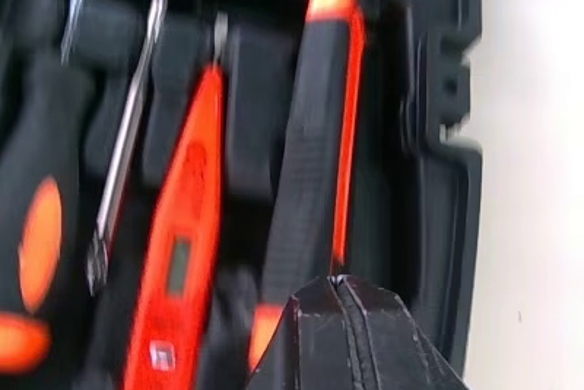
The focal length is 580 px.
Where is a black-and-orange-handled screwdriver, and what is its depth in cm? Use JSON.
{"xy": [308, 238], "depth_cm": 14.8}
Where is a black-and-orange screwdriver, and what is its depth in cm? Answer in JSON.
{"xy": [16, 272], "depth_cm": 13.6}
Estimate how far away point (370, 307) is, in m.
0.078
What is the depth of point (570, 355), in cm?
18.2
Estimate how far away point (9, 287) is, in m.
0.135
